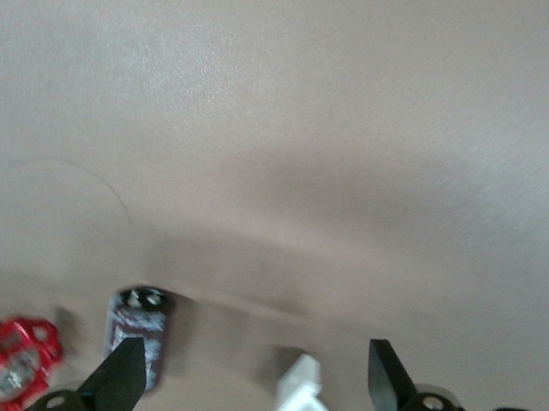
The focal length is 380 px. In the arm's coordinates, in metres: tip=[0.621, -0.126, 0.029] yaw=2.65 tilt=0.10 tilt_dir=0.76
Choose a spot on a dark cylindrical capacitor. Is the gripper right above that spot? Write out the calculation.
Dark cylindrical capacitor: pixel (141, 309)
Going straight down, the gripper lands at: (262, 324)
Error right in the picture ≈ -0.054 m
Error up in the picture ≈ 0.018 m
Picture right, in the arm's axes = (cos(yaw), sin(yaw)) = (cos(2.65), sin(2.65)) = (-0.882, 0.472)
Picture up, in the arm's axes = (-sin(yaw), cos(yaw)) = (-0.472, -0.882)
Move = error right * picture right + error up * picture up = -0.054 * (-0.882, 0.472) + 0.018 * (-0.472, -0.882) = (0.039, -0.041) m
New position = tip + move = (0.621, -0.126) + (0.039, -0.041) = (0.660, -0.167) m
Distance to move = sqrt(0.039^2 + (-0.041)^2) = 0.057 m
Lined up (within 0.02 m)? 0.057 >= 0.02, so no
